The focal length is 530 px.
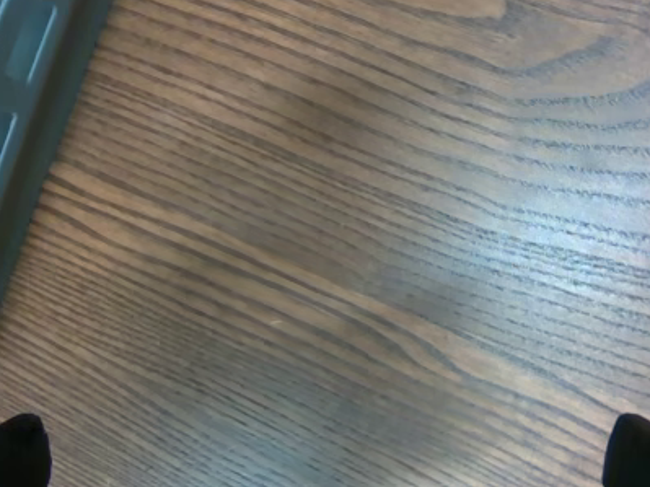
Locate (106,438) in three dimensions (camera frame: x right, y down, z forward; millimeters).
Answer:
(-93, 84, 222)

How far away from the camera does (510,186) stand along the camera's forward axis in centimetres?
20.1

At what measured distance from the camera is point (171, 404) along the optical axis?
0.716ft

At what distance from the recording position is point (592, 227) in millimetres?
197

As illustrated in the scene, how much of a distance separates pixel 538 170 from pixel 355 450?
0.425 feet

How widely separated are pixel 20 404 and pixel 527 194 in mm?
229

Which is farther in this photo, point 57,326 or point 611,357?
point 57,326

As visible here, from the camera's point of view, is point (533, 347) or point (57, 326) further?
point (57, 326)

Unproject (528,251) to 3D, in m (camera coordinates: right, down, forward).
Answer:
(0.077, 0.003, 0.200)

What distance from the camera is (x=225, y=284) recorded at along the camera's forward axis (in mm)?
214

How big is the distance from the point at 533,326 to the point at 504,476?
0.06 metres

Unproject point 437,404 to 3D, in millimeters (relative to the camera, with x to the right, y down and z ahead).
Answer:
(44, 63, 205)

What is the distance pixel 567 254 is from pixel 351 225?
0.08 metres

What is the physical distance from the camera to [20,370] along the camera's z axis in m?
0.23

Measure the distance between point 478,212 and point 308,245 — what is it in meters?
0.07

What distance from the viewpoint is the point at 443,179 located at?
0.20 metres

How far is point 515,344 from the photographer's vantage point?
201mm

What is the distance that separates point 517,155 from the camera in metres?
0.20

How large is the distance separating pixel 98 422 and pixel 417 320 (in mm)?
142

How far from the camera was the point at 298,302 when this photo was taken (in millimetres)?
211
